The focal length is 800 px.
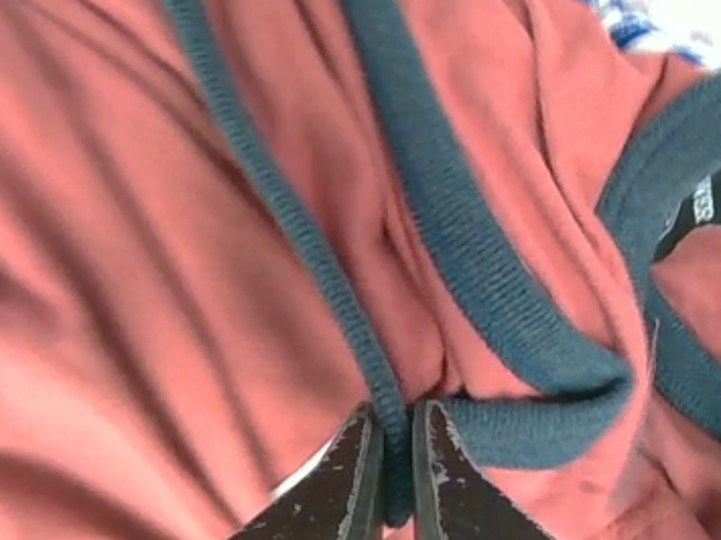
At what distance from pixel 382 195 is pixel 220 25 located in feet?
0.146

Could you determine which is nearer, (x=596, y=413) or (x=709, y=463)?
(x=596, y=413)

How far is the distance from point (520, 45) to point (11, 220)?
10.4 centimetres

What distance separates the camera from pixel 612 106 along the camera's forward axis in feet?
0.518

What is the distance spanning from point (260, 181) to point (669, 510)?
0.395 feet

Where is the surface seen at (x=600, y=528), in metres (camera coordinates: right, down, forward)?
(0.055, 0.060, 0.177)

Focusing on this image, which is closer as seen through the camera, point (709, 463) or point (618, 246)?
point (618, 246)

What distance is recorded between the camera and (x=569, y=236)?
0.508 feet

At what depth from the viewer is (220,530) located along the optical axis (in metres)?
0.166

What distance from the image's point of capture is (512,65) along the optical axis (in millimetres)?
160

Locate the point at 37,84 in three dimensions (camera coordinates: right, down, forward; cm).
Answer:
(-5.9, -3.4, 15.2)

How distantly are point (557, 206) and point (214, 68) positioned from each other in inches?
2.74

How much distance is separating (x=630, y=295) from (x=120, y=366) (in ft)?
0.336

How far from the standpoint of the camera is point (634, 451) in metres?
0.178

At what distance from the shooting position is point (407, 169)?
15.5 centimetres

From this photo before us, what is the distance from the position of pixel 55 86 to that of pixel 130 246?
3.2cm

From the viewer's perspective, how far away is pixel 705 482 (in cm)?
18.0

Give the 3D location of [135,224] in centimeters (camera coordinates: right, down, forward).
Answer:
(-4.3, -0.9, 15.7)

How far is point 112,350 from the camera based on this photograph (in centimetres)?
15.9

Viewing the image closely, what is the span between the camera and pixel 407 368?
15.5 centimetres
